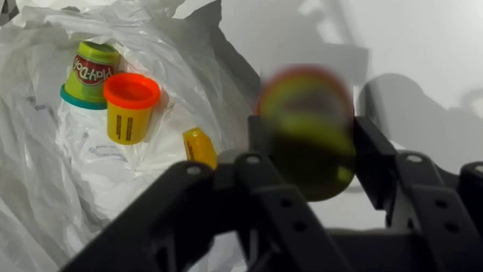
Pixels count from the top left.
If the teal lid near (84,104) were shoved to the left across the picture, would it head toward the middle or the edge? Answer: the edge
For someone standing in front of the camera and facing it, is the orange lid near (130,89) to their right or left? Answer: right
For a narrow frame that holds only half the photo, left or right, which half should go in so the orange lid near (130,89) is included? Answer: left
